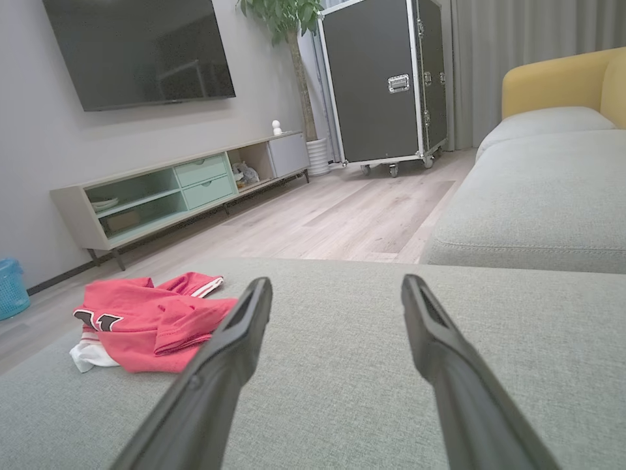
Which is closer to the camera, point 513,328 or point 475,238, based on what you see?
point 513,328

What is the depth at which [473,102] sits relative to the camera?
3.125 meters

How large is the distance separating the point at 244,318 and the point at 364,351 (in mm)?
213

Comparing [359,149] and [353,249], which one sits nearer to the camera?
[353,249]

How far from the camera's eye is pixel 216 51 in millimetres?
2662

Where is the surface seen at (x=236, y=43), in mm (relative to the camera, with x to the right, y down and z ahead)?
(-657, -1649, 2932)

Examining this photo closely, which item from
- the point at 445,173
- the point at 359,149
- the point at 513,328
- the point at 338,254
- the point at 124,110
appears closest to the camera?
the point at 513,328

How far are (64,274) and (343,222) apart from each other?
1.664 m

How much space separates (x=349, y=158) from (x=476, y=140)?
1415 millimetres

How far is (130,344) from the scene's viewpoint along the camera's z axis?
34.4 centimetres

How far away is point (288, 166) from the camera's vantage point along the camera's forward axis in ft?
9.718

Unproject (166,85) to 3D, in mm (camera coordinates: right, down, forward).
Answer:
(-1000, -1018, 2332)

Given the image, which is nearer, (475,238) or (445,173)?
(475,238)

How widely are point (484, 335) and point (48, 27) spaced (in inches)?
101.32

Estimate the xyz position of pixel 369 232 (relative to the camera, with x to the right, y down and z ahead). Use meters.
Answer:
(0.290, -0.014, 1.641)

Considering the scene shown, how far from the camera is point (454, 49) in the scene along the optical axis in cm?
307.2

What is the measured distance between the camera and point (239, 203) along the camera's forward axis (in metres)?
2.933

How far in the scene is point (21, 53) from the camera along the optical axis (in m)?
1.767

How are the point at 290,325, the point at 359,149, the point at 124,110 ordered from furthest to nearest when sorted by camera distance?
the point at 359,149 → the point at 124,110 → the point at 290,325

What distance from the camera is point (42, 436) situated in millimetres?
284

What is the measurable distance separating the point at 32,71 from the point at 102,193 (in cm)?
70.2

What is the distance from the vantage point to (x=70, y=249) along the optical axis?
1.957m

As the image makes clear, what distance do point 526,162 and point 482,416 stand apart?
97.6cm
